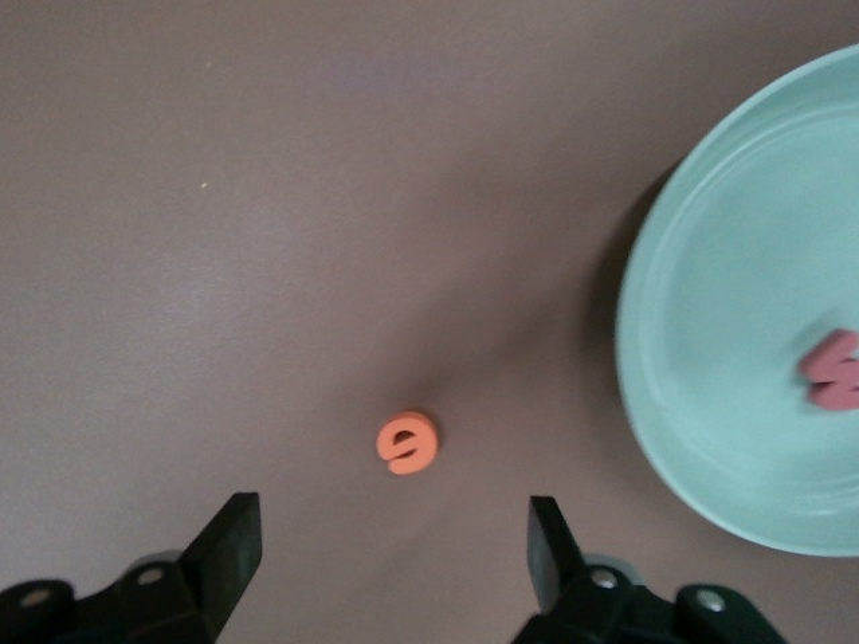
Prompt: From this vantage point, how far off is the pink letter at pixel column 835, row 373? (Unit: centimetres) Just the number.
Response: 21.4

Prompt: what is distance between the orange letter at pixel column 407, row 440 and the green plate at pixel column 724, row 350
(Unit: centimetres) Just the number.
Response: 13.9

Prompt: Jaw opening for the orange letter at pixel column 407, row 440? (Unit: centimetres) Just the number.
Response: 2.7

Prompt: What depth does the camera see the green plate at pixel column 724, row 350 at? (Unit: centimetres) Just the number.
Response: 21.6

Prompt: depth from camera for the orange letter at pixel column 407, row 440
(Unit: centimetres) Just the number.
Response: 22.3

